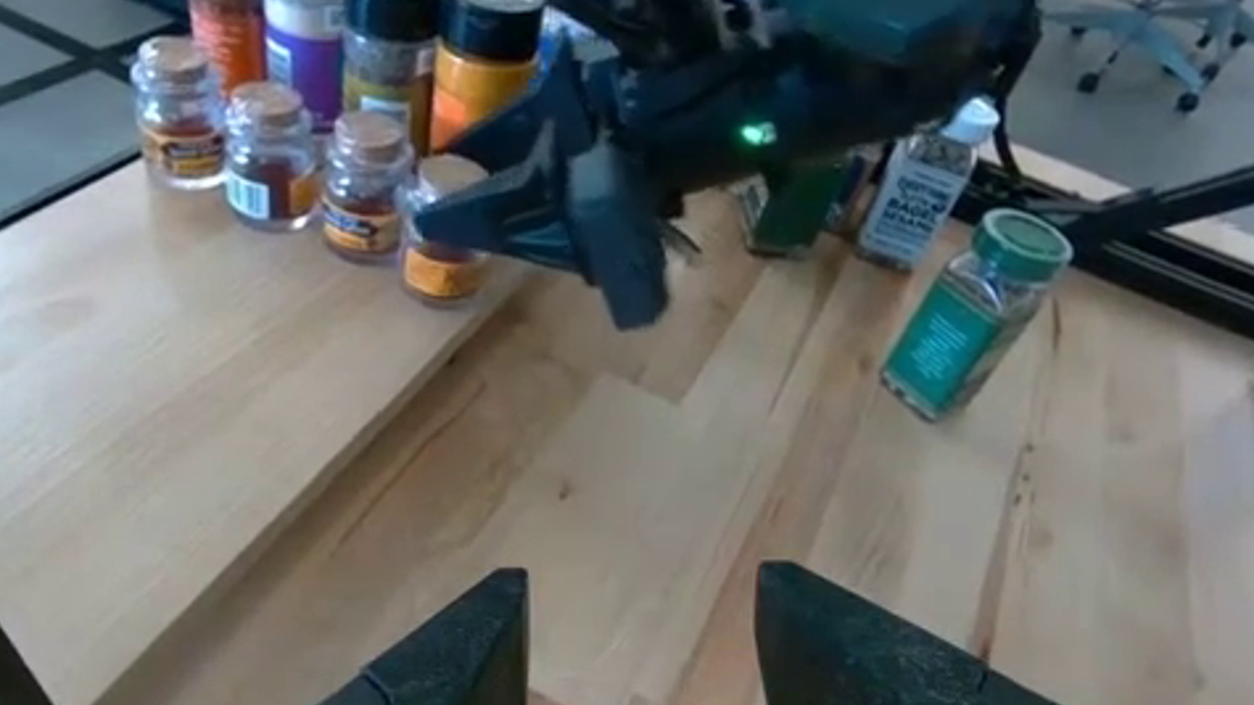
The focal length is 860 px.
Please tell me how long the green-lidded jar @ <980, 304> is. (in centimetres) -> 11 cm.
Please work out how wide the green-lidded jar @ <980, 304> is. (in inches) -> 2 in.
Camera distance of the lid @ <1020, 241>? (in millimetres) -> 408 mm.
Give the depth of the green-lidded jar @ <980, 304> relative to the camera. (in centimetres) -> 43 cm.
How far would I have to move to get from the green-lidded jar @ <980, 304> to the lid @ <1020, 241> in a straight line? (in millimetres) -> 35 mm.
